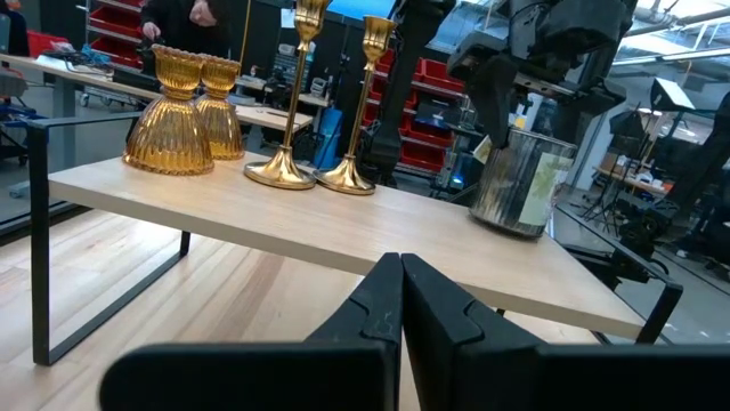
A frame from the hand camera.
### To tow the silver cylinder at pixel (528, 167) closer to the centre of the photo, which side of it should the rope be tied to, left or right?
left

### If a curtain were drawn across the photo starting from the left edge, would the silver cylinder at pixel (528, 167) be hidden before the centre is?
no

